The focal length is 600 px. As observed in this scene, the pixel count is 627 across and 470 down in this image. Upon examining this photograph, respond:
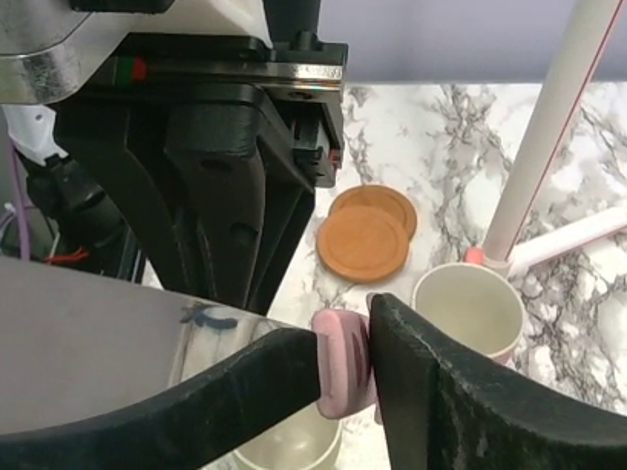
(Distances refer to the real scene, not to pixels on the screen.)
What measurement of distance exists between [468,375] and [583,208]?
24.06 inches

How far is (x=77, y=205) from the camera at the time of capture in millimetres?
526

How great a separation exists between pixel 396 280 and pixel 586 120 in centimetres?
33.1

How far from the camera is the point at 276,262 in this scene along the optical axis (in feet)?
0.73

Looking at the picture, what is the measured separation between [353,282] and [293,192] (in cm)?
38.6

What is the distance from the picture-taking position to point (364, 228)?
609mm

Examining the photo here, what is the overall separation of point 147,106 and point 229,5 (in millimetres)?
34

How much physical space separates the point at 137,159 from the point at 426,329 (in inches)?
3.18

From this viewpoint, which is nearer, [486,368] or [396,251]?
[486,368]

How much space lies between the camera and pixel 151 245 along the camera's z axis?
0.592 feet

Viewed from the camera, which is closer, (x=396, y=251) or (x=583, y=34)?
(x=583, y=34)

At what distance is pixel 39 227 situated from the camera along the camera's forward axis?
606mm

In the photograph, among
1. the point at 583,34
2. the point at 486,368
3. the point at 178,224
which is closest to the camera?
the point at 486,368

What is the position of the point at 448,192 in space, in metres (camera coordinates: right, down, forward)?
(0.144, -0.046, 0.658)

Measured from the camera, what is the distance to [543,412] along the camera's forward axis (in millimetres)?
76

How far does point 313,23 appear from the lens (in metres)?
0.18

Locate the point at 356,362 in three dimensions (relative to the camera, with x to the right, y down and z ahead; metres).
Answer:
(0.008, 0.025, 0.119)

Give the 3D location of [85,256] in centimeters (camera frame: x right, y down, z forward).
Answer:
(-23.0, 2.2, 58.9)

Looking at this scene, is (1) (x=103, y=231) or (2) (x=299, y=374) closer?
(2) (x=299, y=374)

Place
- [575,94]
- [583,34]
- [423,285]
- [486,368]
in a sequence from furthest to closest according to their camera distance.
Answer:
1. [423,285]
2. [575,94]
3. [583,34]
4. [486,368]

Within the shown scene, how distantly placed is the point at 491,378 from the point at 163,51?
10.4cm

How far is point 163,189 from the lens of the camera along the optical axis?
0.526 ft

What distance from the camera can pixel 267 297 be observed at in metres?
0.22
